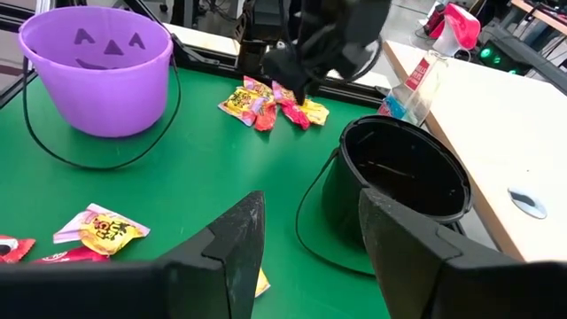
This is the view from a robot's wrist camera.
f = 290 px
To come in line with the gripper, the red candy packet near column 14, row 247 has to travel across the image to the right.
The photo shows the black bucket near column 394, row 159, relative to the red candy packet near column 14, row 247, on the right.
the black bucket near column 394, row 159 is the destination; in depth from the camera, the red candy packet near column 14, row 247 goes farther
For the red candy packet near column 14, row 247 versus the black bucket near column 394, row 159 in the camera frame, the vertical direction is down.
